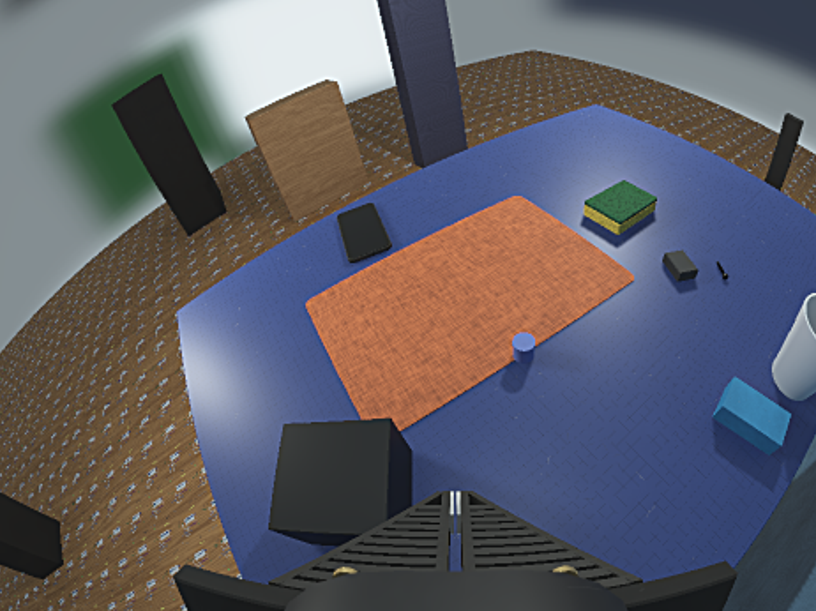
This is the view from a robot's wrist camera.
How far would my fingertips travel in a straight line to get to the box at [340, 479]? It measures 7.4 in.
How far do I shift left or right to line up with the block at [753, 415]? Something like 11.7 in right.
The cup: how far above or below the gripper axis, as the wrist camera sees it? Moving 0.8 in up aligns it.
